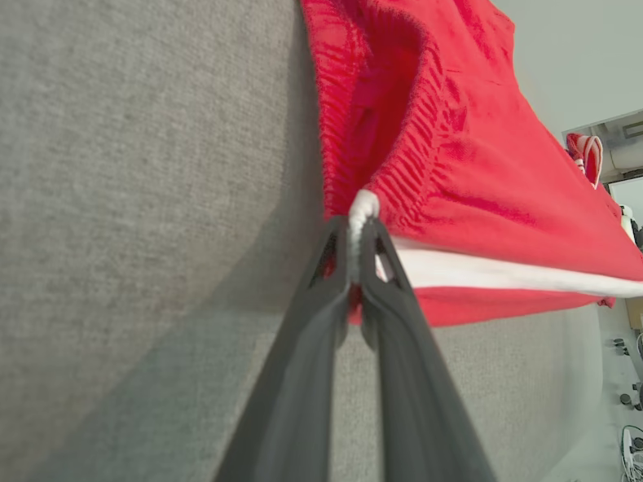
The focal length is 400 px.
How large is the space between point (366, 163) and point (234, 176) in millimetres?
46

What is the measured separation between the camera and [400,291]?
83mm

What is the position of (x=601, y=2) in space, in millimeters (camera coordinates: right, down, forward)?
(543, -461, 687)

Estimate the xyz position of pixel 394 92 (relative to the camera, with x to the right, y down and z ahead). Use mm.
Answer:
(26, -54, 138)

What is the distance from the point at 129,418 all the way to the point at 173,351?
0.61 inches

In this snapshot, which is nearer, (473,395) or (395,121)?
(395,121)

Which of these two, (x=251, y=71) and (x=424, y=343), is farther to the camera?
(x=251, y=71)

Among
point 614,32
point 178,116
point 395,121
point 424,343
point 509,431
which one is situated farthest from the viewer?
point 614,32

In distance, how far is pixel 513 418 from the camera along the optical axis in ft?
0.813

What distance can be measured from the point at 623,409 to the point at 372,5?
10.368 ft

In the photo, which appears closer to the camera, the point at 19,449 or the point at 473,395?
the point at 19,449

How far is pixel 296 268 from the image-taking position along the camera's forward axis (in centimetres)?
12.2

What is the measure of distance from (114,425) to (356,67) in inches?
4.95

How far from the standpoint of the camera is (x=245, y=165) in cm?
11.1

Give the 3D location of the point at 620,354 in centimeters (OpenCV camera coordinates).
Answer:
(207.6, 79.6, 265.4)

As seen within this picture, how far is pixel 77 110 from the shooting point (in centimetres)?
8.2

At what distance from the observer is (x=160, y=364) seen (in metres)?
0.092

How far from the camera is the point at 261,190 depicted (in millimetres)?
114

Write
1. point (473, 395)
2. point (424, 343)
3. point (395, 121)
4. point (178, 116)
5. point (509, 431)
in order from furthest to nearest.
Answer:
point (509, 431) → point (473, 395) → point (395, 121) → point (178, 116) → point (424, 343)

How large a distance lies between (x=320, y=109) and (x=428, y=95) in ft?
0.125

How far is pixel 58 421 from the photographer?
0.257ft

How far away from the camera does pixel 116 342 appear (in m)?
0.086

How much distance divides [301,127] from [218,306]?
62mm
